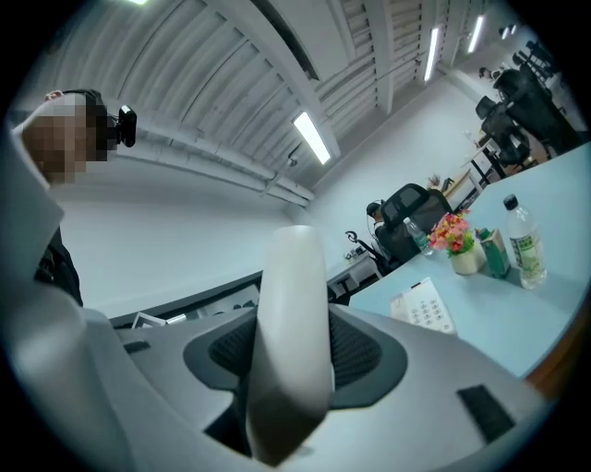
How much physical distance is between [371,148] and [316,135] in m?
1.906

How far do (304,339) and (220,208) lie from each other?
2139 mm

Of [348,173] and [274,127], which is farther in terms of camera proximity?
[348,173]

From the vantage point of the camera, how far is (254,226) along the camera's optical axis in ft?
7.411

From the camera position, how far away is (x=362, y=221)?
115.15 inches

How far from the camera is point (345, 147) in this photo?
3000 mm

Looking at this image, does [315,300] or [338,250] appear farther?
[338,250]

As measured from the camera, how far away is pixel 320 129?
204.8 cm

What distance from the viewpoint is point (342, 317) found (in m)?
0.081

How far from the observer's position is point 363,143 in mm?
2803

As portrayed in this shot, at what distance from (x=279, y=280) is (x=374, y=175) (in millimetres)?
3480

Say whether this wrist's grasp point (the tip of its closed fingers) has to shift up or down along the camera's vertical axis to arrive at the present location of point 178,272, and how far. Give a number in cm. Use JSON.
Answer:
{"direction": "down", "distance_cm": 26.8}

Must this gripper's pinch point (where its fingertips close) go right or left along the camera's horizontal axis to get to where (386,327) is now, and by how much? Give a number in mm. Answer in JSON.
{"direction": "right", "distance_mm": 55}

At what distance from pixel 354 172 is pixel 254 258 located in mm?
2868

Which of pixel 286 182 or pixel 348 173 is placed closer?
pixel 286 182

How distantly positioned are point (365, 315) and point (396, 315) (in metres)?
0.422

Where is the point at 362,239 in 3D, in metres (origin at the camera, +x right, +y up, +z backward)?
(1.496, -0.083, -2.934)

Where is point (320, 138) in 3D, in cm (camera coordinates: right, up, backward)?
(38.2, 145.3, -182.7)

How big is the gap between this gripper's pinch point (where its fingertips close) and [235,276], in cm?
153.2

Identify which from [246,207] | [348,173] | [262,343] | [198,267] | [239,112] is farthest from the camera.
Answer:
[348,173]

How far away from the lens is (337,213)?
3.211 meters

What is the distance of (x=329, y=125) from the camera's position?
2063 mm

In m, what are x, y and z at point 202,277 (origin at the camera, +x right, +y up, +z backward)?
(-0.864, -0.397, -1.134)

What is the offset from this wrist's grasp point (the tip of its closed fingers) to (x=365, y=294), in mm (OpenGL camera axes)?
(429, -305, -649)

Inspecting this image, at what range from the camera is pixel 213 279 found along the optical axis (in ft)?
3.986

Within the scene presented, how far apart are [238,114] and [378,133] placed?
10.159 feet

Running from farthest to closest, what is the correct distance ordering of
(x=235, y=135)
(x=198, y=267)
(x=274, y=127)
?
1. (x=274, y=127)
2. (x=235, y=135)
3. (x=198, y=267)
